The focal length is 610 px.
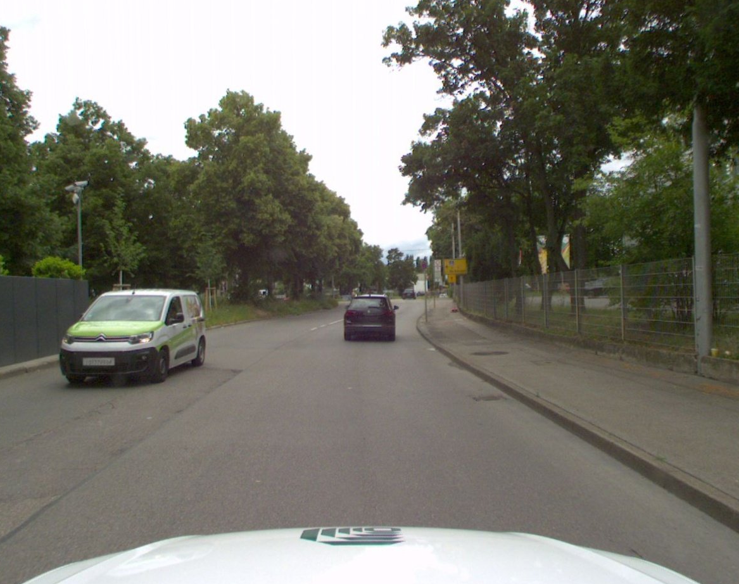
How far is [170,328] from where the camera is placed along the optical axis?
38.8 feet

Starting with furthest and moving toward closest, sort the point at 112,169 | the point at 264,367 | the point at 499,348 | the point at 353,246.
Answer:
the point at 353,246 > the point at 112,169 > the point at 499,348 > the point at 264,367

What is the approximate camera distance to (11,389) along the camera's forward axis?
33.3ft

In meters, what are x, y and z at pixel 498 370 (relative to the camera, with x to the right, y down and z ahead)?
(2.33, 1.42, 11.34)

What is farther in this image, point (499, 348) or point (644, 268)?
point (499, 348)

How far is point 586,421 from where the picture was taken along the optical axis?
268 inches

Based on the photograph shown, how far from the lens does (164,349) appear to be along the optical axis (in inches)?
448

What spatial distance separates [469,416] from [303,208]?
113 ft

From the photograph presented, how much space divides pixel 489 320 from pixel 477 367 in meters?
13.2

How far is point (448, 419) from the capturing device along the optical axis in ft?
25.0

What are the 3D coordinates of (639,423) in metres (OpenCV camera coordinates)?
(2.80, 1.35, 6.53)

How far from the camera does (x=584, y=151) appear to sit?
15.9 meters

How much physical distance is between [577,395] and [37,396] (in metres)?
8.09

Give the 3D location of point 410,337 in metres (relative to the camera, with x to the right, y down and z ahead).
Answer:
(1.44, 1.67, 22.81)

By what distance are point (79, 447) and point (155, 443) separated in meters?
0.77

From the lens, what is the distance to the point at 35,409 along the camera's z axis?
8345mm

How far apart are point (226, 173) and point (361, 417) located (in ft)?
113

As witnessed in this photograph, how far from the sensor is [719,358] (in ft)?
28.9

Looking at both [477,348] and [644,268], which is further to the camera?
[477,348]

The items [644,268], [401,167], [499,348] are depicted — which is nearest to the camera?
[644,268]

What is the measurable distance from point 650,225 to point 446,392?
555 centimetres

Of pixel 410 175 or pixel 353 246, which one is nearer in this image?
pixel 410 175

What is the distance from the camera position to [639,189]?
40.3 ft
